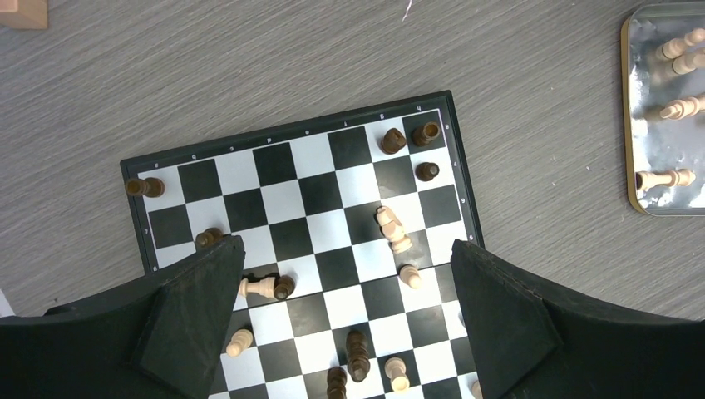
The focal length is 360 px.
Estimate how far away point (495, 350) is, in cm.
10.4
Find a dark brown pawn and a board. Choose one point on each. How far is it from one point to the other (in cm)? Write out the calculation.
Dark brown pawn: at (148, 187), depth: about 27.5 cm
Board: at (287, 184), depth: about 29.7 cm
Difference across the image: about 10.3 cm
Depth difference = 29.7 - 27.5 = 2.2 cm
Total distance = sqrt(difference across the image^2 + depth difference^2) = sqrt(10.3^2 + 2.2^2) = 10.5 cm
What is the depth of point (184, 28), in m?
0.31
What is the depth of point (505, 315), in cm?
9.7
